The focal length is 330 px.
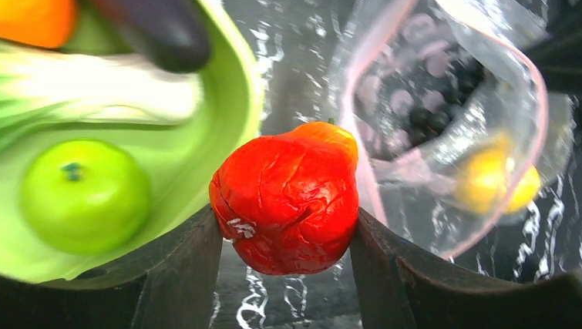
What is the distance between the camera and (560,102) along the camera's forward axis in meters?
0.400

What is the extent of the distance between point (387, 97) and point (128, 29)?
0.780ft

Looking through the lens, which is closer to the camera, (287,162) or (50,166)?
(287,162)

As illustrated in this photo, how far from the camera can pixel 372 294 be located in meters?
0.100

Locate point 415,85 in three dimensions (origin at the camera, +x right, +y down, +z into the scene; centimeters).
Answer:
(12.7, -8.0, 34.2)

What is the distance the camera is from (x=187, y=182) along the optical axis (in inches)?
9.83

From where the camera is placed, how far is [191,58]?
0.198 metres

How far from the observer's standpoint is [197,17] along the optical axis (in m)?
0.198

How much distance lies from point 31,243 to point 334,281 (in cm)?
26.7

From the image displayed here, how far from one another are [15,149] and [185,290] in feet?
0.790

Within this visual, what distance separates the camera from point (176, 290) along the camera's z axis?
0.083 meters

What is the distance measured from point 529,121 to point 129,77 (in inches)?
9.63

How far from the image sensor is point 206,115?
11.03 inches

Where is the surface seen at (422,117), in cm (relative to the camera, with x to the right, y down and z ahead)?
(13.3, -4.8, 33.9)

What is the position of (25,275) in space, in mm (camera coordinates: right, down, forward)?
(-205, 86, 253)

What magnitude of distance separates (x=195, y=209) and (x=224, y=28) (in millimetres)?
116

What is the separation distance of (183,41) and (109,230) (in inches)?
4.90

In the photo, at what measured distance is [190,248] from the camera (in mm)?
95

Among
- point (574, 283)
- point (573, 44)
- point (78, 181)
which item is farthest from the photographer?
point (573, 44)

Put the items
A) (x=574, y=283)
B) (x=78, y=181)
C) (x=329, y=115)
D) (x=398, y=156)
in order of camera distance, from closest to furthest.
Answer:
1. (x=574, y=283)
2. (x=78, y=181)
3. (x=329, y=115)
4. (x=398, y=156)

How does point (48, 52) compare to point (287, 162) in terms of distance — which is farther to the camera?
point (48, 52)

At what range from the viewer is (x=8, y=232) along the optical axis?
251 mm

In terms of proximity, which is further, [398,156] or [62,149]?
[398,156]
